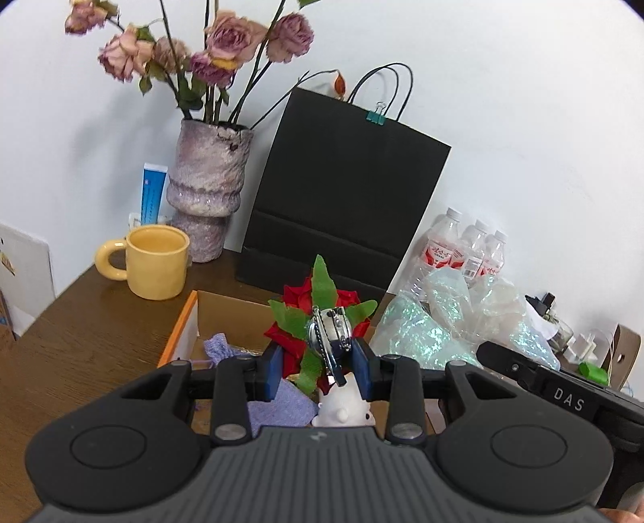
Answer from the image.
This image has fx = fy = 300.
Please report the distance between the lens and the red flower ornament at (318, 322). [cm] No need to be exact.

14 cm

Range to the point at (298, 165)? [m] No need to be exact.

0.42 m

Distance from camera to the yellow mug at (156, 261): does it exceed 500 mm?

no

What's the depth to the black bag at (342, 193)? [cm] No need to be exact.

44 cm

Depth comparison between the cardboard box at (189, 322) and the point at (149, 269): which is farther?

the point at (149, 269)

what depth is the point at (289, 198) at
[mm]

443 mm

